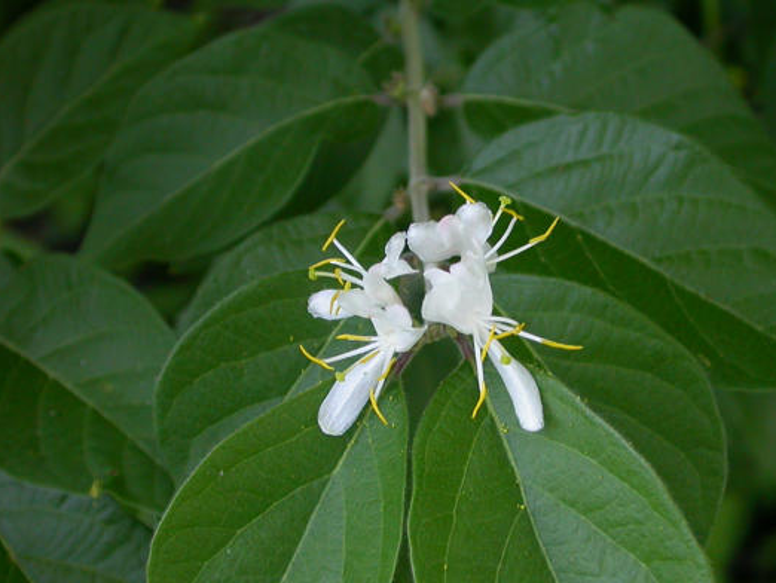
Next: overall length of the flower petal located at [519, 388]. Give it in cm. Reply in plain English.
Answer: It's 1.3 centimetres long.
